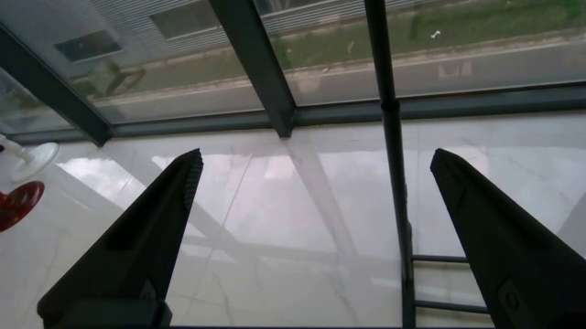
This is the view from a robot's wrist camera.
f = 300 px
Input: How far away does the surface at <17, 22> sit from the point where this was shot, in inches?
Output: 60 in
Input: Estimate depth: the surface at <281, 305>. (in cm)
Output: 103 cm
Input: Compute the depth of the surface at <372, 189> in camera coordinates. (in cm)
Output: 119 cm
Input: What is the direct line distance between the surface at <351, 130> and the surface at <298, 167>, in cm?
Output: 30 cm
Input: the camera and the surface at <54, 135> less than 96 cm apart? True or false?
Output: False
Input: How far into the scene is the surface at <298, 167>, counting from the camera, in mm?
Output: 1377 mm
